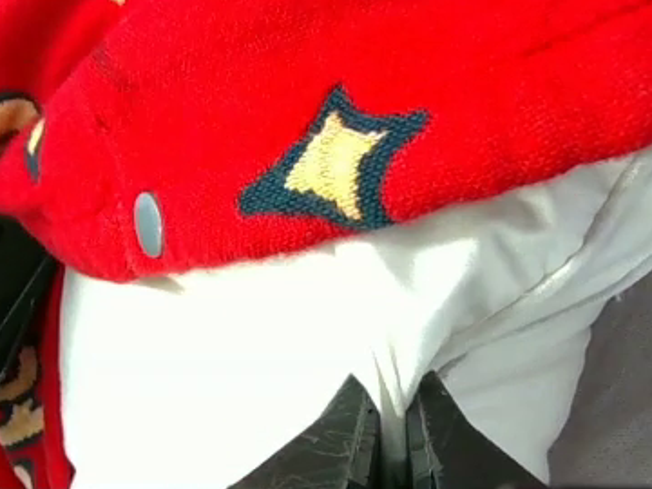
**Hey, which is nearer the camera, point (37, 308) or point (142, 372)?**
Point (142, 372).

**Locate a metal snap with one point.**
(149, 225)

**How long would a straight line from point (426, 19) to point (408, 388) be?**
8.2 centimeters.

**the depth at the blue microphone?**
Not in the image.

